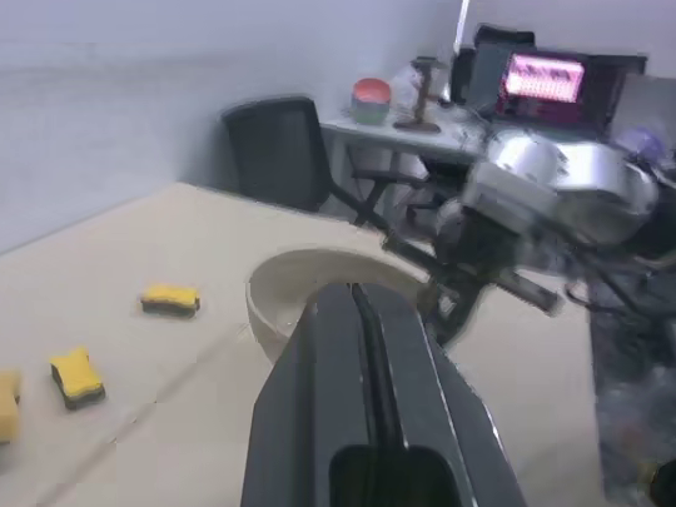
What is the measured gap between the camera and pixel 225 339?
508 mm

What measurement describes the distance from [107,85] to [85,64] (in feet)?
0.16

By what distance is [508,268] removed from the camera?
1.074ft

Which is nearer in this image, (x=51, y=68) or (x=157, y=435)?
(x=157, y=435)

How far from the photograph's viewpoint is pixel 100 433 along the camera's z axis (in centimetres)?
38.4

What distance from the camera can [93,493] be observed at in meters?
0.34

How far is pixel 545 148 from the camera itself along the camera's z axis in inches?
12.81

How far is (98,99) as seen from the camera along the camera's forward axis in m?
0.75

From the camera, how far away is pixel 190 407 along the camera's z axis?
41.9cm

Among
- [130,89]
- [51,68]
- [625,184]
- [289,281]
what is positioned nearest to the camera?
[625,184]

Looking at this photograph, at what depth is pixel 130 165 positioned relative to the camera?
83.2cm

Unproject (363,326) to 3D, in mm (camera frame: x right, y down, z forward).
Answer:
(4, 11, 76)

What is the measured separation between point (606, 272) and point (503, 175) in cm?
15.2

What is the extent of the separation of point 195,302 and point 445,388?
0.51m

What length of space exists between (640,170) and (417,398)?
0.35 metres

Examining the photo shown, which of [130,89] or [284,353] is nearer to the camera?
[284,353]

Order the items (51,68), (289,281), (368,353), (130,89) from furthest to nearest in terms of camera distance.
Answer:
(130,89)
(51,68)
(289,281)
(368,353)

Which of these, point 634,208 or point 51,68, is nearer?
point 634,208

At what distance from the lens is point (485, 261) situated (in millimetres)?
319

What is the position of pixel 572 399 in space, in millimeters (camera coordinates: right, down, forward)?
(240, 151, 508)

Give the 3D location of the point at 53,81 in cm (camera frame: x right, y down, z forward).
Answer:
(-39.7, -24.0, 67.0)

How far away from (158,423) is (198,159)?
67.7 cm

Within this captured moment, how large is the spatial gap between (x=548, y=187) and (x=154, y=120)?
73.9 centimetres
